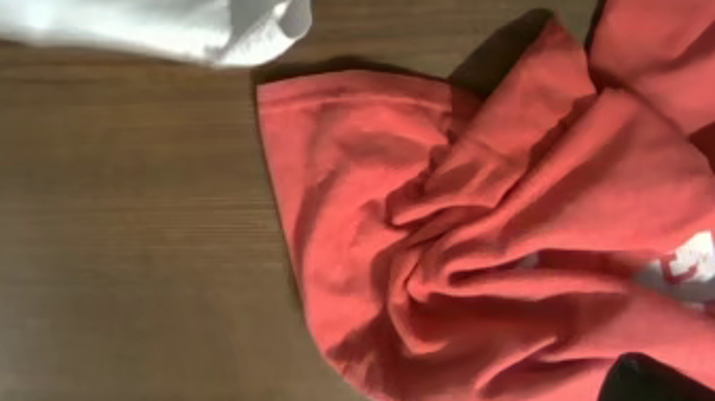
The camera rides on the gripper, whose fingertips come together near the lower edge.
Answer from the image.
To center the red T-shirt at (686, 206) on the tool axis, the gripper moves 183 mm to the right and 86 mm down.
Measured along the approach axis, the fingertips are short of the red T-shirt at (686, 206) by 195 mm.
